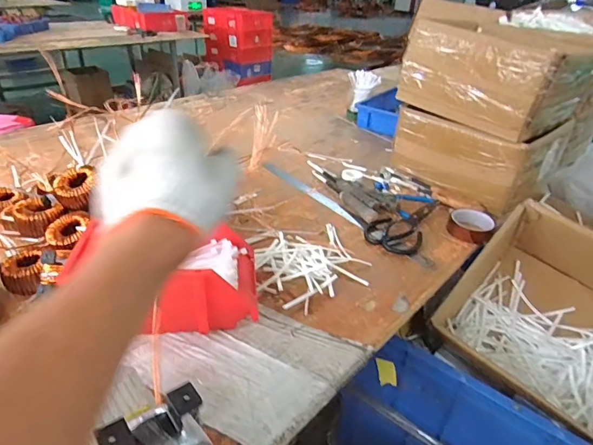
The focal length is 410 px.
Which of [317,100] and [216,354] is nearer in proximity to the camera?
[216,354]

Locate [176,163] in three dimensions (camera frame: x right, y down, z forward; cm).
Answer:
(-7.7, -3.8, 26.5)

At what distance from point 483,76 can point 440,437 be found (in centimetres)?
70.2

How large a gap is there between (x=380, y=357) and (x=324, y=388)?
10.93 inches

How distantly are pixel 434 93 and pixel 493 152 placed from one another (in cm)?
18.1

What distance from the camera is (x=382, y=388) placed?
78.8cm

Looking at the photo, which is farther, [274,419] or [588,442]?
[588,442]

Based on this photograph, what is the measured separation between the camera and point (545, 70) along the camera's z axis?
745 millimetres

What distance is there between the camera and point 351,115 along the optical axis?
56.34 inches

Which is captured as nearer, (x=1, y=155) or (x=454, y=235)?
(x=454, y=235)

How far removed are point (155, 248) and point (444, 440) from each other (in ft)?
2.39

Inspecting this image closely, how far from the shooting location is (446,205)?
930mm

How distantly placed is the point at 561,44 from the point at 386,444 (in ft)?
3.23

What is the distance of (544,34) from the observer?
3.226ft

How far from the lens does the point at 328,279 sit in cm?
68.1

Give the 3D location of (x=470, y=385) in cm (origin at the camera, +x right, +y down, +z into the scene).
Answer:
(27.2, 25.4, 64.3)

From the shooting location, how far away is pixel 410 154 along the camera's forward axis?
3.362ft

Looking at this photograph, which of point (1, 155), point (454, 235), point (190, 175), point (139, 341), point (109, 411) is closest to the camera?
point (190, 175)

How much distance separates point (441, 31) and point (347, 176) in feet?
1.22

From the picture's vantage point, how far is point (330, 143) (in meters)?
1.27

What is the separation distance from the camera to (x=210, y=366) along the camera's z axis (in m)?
0.54

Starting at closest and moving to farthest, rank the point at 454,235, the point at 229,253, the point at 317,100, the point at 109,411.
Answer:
the point at 109,411 < the point at 229,253 < the point at 454,235 < the point at 317,100

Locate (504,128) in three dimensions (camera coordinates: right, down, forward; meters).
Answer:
(0.417, -0.188, 0.824)
